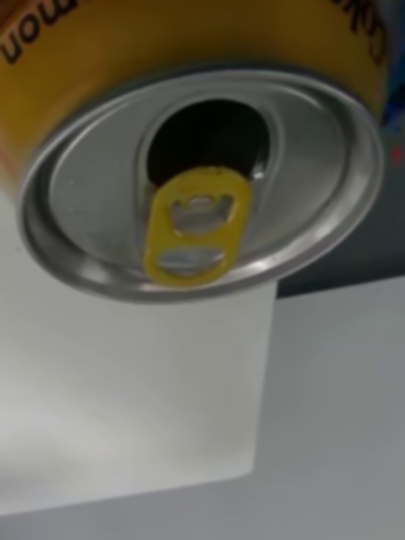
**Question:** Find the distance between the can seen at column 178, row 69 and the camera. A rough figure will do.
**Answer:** Around 7 centimeters

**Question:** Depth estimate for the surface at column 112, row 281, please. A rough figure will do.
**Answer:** Around 10 centimeters

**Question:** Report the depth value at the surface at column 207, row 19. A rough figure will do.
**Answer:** Around 7 centimeters

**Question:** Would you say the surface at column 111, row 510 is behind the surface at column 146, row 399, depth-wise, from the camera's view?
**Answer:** Yes

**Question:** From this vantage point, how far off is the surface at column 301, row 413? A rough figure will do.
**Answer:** Around 187 centimeters

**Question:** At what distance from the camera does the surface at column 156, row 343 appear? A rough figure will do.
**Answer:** Around 44 centimeters

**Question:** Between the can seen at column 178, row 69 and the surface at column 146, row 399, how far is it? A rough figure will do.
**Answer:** Around 50 centimeters

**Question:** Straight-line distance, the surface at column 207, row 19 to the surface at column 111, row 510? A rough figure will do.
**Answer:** Around 187 centimeters

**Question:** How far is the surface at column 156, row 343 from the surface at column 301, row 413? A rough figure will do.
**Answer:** Around 153 centimeters

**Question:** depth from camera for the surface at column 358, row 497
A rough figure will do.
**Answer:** Around 174 centimeters

